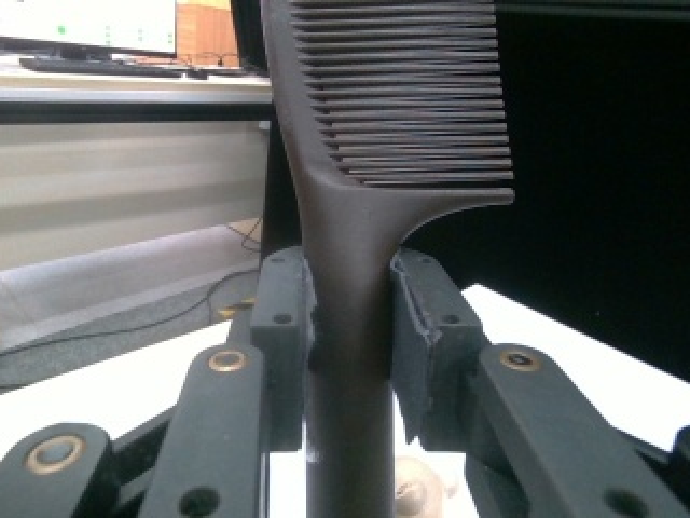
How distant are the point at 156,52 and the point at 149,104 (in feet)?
2.26

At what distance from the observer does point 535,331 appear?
44.3 cm

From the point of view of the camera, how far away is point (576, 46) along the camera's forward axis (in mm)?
873

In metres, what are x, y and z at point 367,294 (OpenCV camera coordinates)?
(0.004, 0.007, 0.096)

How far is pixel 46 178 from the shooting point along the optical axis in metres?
1.13

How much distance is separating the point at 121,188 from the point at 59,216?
0.18 metres

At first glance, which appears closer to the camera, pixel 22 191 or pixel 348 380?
pixel 348 380

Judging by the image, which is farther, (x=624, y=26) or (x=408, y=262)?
(x=624, y=26)

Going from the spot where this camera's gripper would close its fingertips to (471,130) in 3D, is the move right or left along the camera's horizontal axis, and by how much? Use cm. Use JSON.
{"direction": "right", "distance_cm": 2.6}

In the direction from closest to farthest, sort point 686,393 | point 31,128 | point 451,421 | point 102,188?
point 451,421
point 686,393
point 31,128
point 102,188

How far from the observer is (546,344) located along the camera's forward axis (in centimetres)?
42.5

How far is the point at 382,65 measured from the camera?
9.5cm

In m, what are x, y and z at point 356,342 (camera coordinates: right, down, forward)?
(0.002, 0.017, 0.096)

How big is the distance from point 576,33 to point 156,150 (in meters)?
1.07

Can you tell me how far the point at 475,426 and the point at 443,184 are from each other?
46 mm

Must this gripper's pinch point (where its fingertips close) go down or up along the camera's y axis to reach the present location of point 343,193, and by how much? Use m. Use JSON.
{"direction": "up", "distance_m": 0.021}

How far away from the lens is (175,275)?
1716 millimetres

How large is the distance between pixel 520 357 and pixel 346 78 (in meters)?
0.06

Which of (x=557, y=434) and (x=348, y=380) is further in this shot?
(x=348, y=380)

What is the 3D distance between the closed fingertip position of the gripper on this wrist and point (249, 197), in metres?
1.61

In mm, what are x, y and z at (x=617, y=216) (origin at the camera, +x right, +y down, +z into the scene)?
(461, -72, 837)

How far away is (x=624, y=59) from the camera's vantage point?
2.697 ft

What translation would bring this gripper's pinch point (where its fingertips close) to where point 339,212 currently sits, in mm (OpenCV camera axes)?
(0, -17, -20)

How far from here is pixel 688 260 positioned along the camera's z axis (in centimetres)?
77.0

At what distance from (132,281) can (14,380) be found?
548mm

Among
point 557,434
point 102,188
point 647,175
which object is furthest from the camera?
point 102,188

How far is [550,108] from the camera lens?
92.5 centimetres
